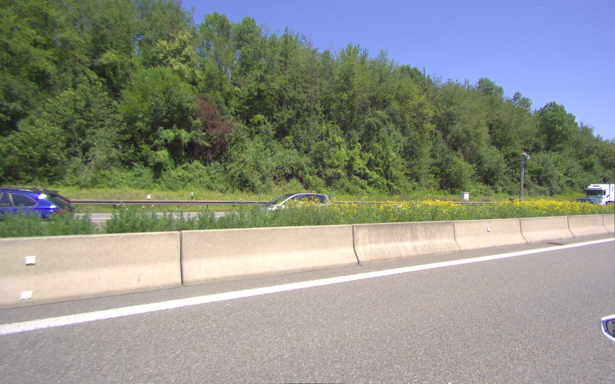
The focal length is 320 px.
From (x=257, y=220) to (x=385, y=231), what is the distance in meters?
3.01

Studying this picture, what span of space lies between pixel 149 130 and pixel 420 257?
3113cm

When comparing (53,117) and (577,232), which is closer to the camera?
(577,232)

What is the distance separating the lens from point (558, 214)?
1199 cm

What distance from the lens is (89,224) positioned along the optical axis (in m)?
5.56

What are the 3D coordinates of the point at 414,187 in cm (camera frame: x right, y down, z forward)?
(1574, -100, 4719)

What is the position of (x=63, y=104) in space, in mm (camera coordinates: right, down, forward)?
(-20930, -7368, 26815)

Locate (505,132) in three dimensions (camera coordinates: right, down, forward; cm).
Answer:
(4628, -1406, 7443)

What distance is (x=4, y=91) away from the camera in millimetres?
24936

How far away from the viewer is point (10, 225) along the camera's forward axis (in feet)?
16.0

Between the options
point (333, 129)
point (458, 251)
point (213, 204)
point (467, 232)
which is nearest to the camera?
point (458, 251)

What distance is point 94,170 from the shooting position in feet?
88.4

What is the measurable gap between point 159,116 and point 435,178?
40.7m

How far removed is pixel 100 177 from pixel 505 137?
7646 centimetres

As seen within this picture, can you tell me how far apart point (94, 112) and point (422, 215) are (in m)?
32.9

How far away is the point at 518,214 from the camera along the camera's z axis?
11223mm

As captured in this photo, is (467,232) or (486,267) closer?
(486,267)

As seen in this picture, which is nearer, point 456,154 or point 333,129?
point 333,129

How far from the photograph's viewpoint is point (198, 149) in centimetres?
3536

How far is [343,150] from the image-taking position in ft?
151

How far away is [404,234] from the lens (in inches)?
302

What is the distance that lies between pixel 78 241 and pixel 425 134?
195ft

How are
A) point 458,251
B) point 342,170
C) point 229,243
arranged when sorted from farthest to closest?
point 342,170 → point 458,251 → point 229,243
